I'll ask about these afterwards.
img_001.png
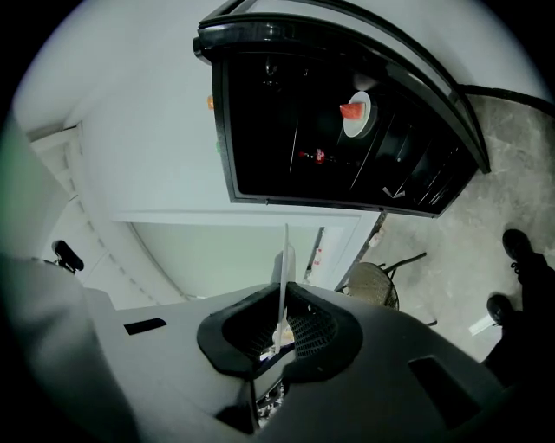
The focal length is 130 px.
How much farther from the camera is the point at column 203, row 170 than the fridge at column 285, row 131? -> 0.206 meters more distance.
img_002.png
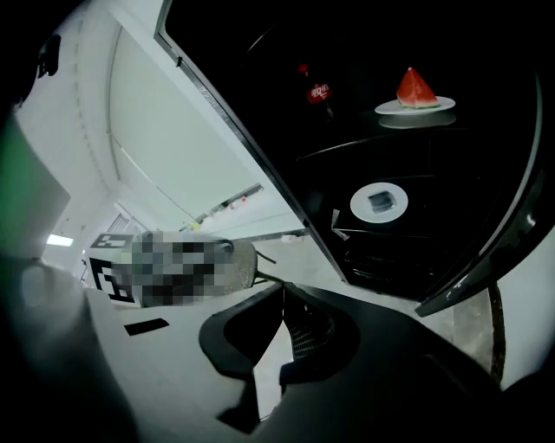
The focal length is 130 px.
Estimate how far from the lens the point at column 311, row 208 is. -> I'd estimate 0.285 meters.
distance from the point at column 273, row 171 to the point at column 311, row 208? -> ~0.116 meters
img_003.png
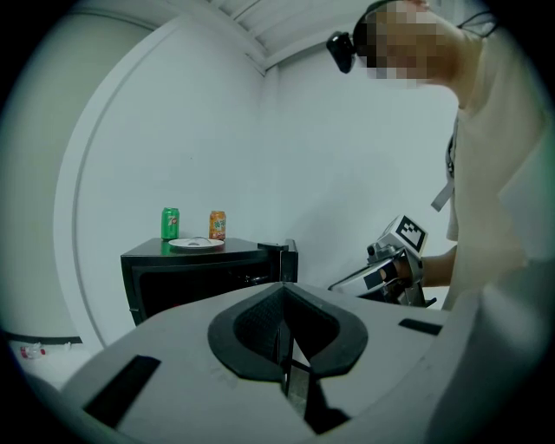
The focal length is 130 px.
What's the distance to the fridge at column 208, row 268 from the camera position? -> Close to 0.252 meters.
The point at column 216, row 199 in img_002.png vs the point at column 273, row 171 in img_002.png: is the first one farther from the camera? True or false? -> True
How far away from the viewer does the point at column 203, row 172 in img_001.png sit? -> It's 0.644 meters away.
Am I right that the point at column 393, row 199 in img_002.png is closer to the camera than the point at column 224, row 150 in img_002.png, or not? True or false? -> True
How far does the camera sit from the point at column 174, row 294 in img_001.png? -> The depth is 1.722 meters.
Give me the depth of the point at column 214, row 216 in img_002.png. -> Maybe 1.462 meters.
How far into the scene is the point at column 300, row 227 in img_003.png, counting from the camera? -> Close to 0.730 meters.
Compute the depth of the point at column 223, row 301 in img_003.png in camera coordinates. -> Looks like 0.072 meters.
